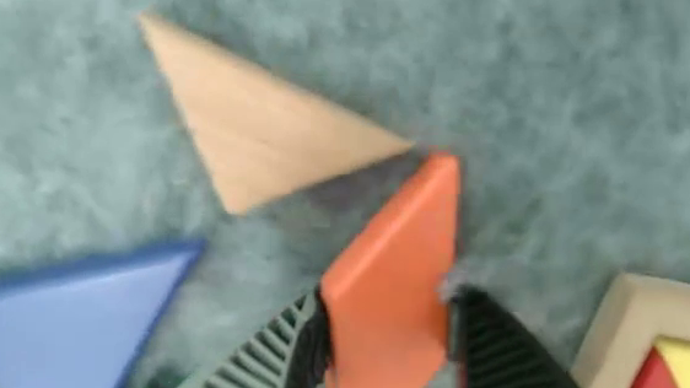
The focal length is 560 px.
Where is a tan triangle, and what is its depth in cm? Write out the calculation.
Location: (270, 140)
Opposite edges: (220, 195), (277, 78)
Apparent size = √((277 − 220)² + (195 − 78)²) = 130 px
True size ≈ 2.2 cm
Distance = focal length × true size ÷ apparent size = 560 × 2.2 ÷ 130 = 9.5 cm
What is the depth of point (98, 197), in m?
0.100
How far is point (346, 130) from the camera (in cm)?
9.1
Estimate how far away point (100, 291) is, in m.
0.101
